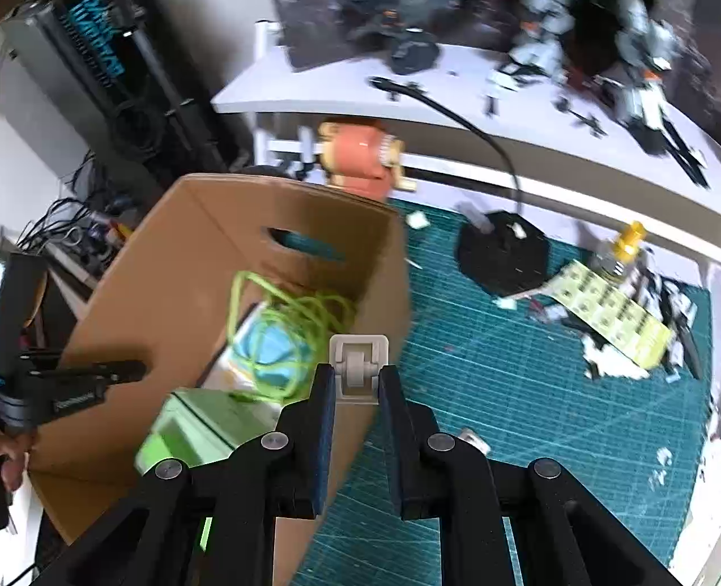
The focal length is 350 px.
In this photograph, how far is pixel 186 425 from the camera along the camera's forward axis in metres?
0.211

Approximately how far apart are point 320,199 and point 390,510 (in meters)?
0.246

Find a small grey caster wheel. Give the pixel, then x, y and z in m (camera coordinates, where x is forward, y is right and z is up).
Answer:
(358, 370), at (0.128, -0.001, -0.029)

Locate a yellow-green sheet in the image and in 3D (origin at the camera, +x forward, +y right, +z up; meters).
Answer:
(613, 313), at (0.264, 0.238, -0.021)

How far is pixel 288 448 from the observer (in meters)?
0.078

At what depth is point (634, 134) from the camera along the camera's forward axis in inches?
7.68

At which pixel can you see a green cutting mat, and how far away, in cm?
[523, 407], 26.3 cm

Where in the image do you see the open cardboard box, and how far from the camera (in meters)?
(166, 259), 0.251 meters

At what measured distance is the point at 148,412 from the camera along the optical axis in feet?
0.853

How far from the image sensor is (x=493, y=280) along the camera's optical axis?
1.043 feet

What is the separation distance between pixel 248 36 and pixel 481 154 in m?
0.361

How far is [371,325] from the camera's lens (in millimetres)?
188

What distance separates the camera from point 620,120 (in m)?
0.202

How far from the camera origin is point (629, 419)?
0.228 m

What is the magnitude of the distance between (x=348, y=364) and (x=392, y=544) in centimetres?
21.1

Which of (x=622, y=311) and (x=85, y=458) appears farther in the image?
(x=622, y=311)

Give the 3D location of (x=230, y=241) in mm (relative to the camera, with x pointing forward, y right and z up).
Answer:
(306, -121, 47)

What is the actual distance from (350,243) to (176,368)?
19.9 cm

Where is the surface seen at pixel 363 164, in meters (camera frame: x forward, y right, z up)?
(0.332, 0.004, 0.129)

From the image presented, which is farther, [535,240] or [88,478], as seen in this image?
[535,240]

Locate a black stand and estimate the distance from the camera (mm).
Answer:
(503, 254), 328 mm

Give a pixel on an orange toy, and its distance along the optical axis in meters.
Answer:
(361,160), 0.328 meters
